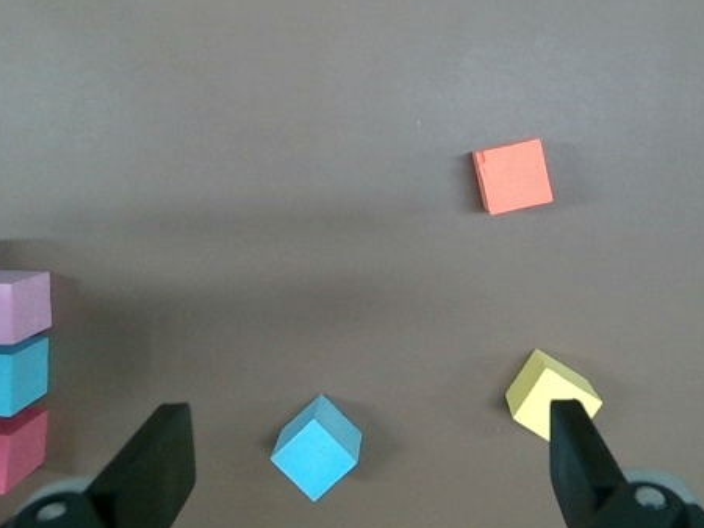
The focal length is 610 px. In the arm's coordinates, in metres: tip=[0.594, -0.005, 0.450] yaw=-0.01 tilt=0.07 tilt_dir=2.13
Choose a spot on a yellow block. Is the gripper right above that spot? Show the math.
Yellow block: pixel (543, 380)
Spot straight below the gripper: (415, 220)
Gap right in the picture ~ 0.119 m
Gap up in the picture ~ -0.146 m
Picture right, in the arm's axes = (cos(yaw), sin(yaw)) = (cos(-0.01), sin(-0.01)) = (1.000, -0.010)
Picture up, in the arm's axes = (-sin(yaw), cos(yaw)) = (0.010, 1.000)
Move = gap right * picture right + gap up * picture up = 0.119 * (1.000, -0.010) + (-0.146) * (0.010, 1.000) = (0.118, -0.147) m
Goal = tip + move = (0.594, -0.005) + (0.118, -0.147) = (0.712, -0.152) m
Distance to move = sqrt(0.118**2 + (-0.147)**2) = 0.189 m
Lined up (within 0.02 m)? 0.189 >= 0.02, so no
